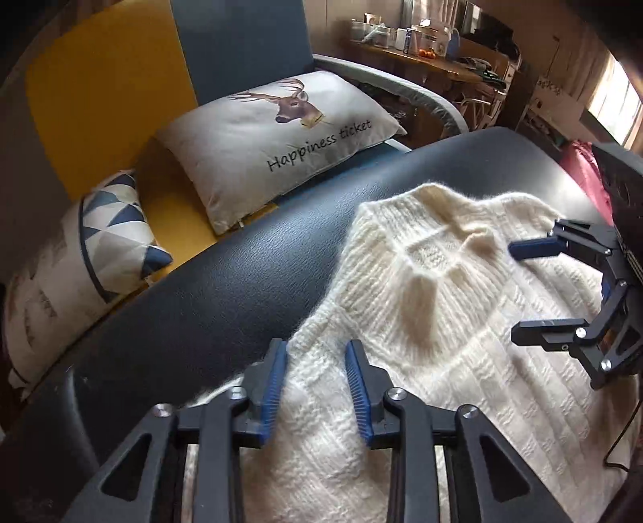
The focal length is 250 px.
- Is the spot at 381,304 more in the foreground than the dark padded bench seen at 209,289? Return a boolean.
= true
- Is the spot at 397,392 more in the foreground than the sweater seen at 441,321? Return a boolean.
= true
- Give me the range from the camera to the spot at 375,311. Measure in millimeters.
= 128
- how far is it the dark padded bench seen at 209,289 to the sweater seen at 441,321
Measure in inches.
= 6
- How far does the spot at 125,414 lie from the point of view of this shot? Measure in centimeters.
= 11
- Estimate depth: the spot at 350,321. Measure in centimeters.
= 13
